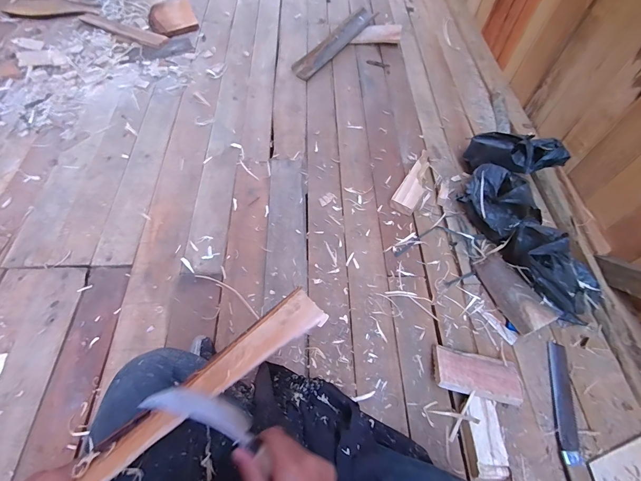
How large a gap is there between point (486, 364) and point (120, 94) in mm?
1222

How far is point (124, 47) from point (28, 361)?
1010mm

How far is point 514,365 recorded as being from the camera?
1.974ft

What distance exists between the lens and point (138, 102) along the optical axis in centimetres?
97.8

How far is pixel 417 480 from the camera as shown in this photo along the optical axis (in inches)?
15.37

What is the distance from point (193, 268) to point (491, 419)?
0.643m

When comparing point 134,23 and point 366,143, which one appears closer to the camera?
point 366,143

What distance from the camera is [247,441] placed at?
0.337m

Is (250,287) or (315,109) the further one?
(315,109)

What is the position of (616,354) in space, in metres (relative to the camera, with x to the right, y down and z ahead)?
(0.577, 0.223, 0.622)

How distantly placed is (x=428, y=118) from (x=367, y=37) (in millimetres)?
425

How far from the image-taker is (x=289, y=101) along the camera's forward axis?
1.006m

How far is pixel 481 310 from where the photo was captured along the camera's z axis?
0.672m

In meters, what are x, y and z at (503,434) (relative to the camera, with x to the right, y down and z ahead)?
(0.318, 0.337, 0.556)

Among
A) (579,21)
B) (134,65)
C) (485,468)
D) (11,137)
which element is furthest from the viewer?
(134,65)

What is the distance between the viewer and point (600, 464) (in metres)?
0.536

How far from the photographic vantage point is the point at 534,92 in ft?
3.023

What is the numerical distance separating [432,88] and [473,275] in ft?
2.217

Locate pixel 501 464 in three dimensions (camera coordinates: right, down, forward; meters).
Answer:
(0.294, 0.364, 0.519)

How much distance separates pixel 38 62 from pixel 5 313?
33.22 inches

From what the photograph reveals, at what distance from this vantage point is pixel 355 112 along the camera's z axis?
988mm

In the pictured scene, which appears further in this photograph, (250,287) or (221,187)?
(221,187)

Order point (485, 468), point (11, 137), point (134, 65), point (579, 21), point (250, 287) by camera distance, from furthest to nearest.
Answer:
point (134, 65), point (11, 137), point (579, 21), point (250, 287), point (485, 468)
